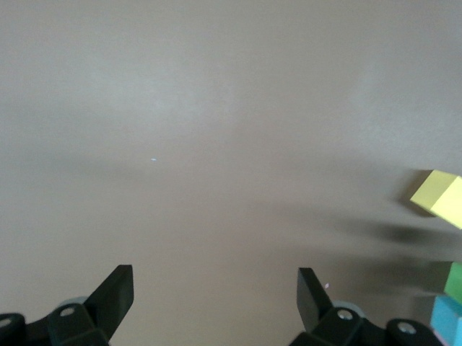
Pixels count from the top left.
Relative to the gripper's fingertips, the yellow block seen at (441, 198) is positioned 327 millimeters to the right, 5 millimeters up and 261 millimeters forward.
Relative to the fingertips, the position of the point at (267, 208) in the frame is higher.
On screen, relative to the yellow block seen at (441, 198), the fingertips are lower.
